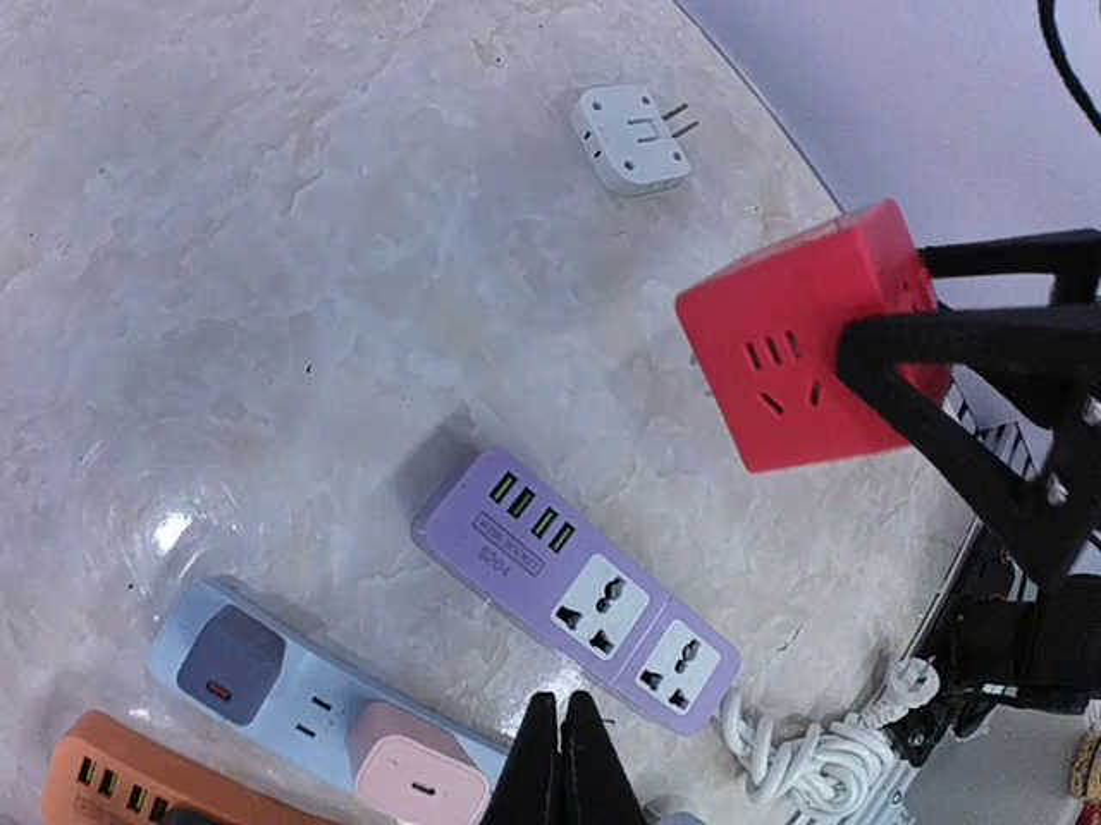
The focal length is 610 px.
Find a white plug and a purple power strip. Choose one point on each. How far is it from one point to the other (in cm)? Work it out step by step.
White plug: pixel (637, 155), depth ≈ 30.9 cm
Purple power strip: pixel (494, 525), depth ≈ 23.0 cm
Offset in the image plane ≈ 19.5 cm
Depth offset = 30.9 - 23.0 = 7.9 cm
Distance = √(offset in the image plane² + depth offset²) = √(19.5² + 7.9²) = 21.0 cm
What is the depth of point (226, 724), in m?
0.202
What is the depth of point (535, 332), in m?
0.285
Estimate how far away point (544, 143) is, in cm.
30.6
